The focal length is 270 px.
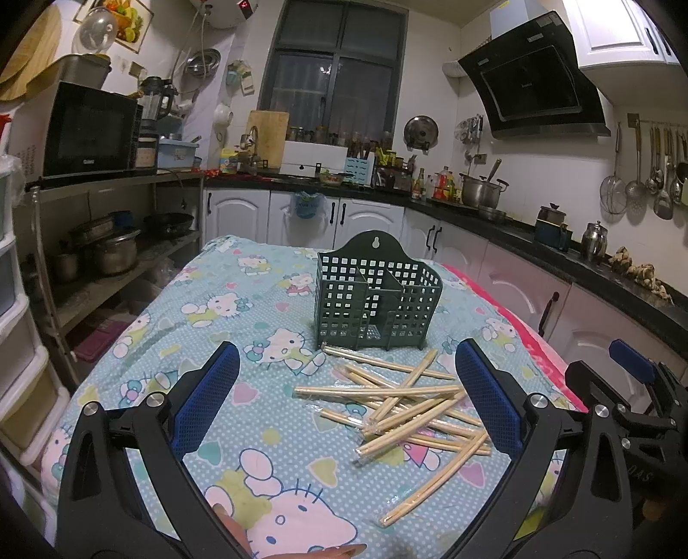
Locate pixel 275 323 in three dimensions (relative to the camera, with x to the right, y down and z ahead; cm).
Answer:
(-10.8, 7.8, 40.7)

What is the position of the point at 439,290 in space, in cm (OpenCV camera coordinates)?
(13.7, 2.3, 36.4)

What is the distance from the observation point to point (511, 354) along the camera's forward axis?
394 millimetres

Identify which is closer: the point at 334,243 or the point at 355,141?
the point at 334,243

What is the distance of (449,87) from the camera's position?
1775 mm

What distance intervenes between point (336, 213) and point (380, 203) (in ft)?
0.902

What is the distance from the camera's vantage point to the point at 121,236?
26.93 inches

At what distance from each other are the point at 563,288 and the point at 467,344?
619 mm

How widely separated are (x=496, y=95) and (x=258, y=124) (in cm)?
166.6

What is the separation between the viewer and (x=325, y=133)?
6.244ft

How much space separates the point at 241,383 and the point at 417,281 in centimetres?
30.7

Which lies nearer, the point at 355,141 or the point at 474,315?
the point at 474,315

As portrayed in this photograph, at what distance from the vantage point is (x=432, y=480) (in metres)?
0.172

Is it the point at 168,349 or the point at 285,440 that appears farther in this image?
the point at 168,349

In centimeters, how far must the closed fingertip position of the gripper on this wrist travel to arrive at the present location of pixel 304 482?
15.2

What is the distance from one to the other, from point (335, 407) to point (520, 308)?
0.644 metres

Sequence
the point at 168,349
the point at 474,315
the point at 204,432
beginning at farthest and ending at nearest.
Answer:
the point at 474,315, the point at 168,349, the point at 204,432

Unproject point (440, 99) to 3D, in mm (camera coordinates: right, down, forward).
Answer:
(835, -1500, 1810)

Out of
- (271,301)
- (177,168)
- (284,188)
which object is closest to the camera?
(271,301)

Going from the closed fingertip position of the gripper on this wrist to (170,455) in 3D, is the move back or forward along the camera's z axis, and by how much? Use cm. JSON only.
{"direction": "back", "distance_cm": 8.7}

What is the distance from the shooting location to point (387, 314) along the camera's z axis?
370 mm

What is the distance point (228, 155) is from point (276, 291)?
5.498ft

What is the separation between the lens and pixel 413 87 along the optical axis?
1771 mm

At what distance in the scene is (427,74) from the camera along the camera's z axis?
173.0cm

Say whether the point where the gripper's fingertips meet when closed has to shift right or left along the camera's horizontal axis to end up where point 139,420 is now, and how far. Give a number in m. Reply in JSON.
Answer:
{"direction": "left", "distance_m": 0.059}

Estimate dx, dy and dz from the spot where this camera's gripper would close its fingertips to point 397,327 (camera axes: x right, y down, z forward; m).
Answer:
(0.080, 0.044, 0.249)

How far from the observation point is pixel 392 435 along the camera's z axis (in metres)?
0.216
